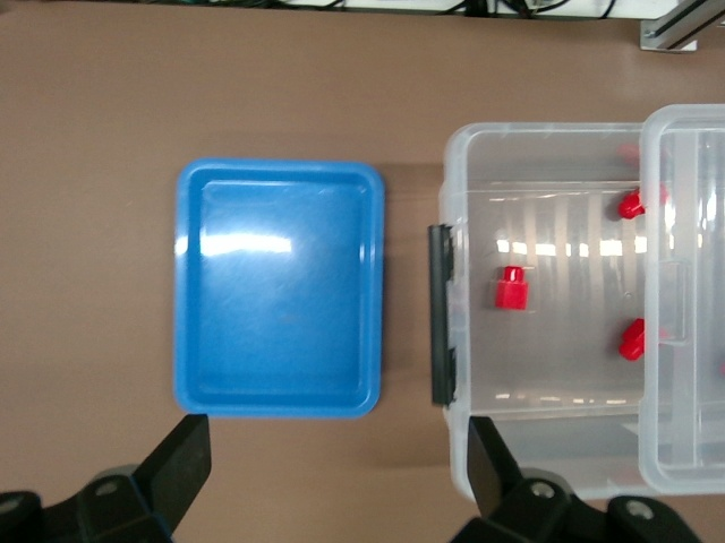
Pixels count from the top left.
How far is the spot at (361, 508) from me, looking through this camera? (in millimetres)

600 millimetres

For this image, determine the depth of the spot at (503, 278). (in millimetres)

590 millimetres

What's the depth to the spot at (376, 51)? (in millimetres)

595 millimetres

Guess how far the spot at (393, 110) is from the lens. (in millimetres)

597 millimetres

